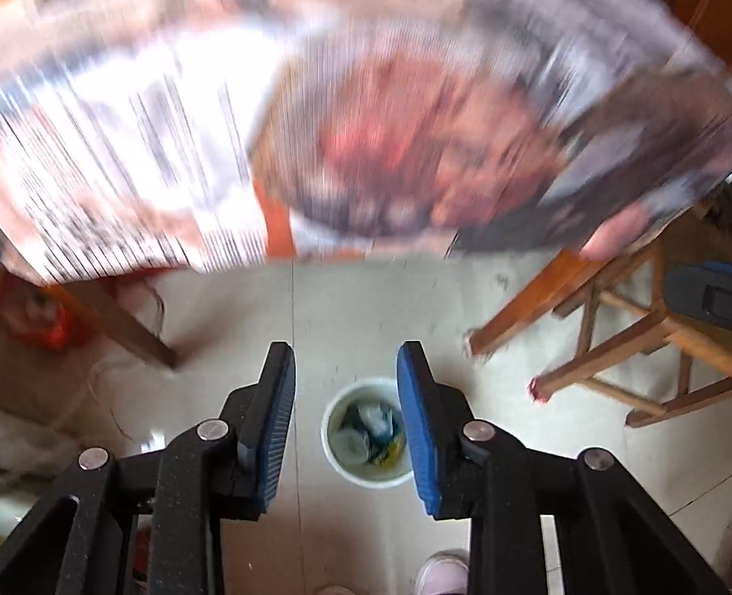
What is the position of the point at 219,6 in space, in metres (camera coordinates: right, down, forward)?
(-0.074, -0.147, 0.156)

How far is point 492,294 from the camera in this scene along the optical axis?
93.1 centimetres

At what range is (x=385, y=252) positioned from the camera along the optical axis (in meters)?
0.32

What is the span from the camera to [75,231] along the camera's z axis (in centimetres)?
25.0

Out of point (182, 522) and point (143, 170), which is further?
point (143, 170)

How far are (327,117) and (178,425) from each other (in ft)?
2.45

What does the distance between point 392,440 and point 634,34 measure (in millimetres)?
739

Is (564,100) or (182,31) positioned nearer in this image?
(182,31)

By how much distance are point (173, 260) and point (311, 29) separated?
0.755ft

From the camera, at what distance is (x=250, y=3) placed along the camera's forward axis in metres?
0.16

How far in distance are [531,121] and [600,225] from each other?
0.18m

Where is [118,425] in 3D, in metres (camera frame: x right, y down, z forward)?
(-0.516, 0.287, 0.710)

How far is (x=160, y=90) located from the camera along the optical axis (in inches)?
6.14

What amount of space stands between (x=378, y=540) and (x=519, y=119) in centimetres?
76.1

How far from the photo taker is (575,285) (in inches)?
20.13

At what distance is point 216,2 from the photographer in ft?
0.52

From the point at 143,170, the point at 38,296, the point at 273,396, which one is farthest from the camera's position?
the point at 38,296

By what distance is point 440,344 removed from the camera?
86.9 cm

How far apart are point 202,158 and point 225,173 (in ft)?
0.06

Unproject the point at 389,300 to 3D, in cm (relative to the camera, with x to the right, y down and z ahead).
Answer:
(5.1, 0.6, 89.9)

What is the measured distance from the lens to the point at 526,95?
18.0 cm

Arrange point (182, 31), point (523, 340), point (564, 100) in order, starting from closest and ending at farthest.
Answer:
point (182, 31), point (564, 100), point (523, 340)

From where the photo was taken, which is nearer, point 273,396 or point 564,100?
point 273,396
